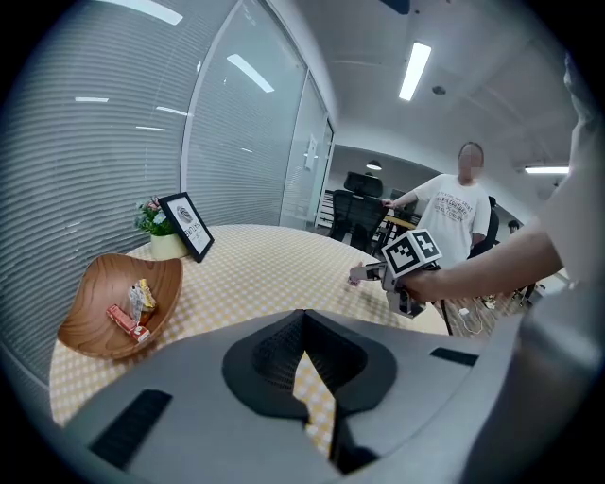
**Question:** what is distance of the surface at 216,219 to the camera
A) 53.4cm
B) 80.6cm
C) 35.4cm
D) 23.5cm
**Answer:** B

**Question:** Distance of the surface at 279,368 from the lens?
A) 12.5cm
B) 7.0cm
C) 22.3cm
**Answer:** B

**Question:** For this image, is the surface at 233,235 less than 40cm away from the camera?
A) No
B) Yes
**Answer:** A

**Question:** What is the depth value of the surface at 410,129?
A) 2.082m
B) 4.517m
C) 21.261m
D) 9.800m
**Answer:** A

